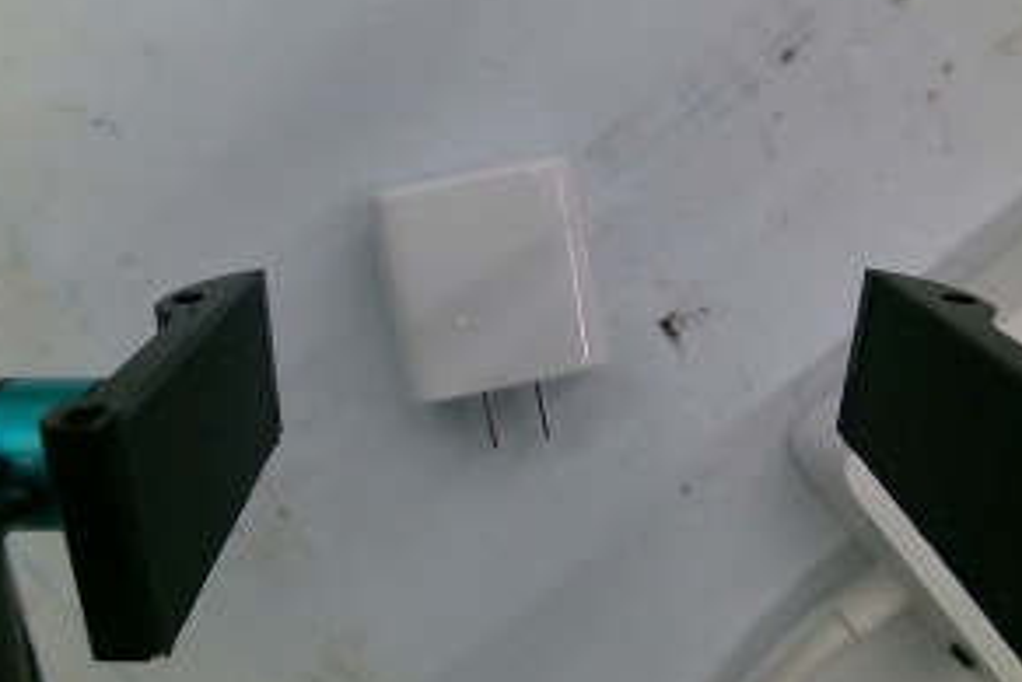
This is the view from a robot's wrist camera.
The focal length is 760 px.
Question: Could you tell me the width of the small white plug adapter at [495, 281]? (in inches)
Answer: 1.8 in

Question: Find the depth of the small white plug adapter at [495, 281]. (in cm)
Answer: 17.4 cm

